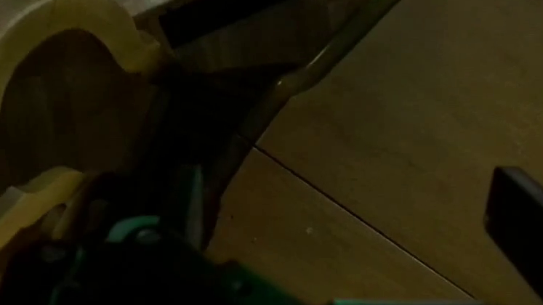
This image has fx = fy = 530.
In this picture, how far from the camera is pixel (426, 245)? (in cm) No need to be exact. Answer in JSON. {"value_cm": 50}
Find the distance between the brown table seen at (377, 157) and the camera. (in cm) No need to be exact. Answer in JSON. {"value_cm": 49}
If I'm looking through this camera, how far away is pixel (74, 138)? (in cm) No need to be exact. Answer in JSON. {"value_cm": 118}
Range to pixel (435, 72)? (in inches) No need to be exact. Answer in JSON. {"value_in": 19}
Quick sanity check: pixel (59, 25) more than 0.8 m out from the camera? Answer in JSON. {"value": false}
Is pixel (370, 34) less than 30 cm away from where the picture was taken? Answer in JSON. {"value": false}
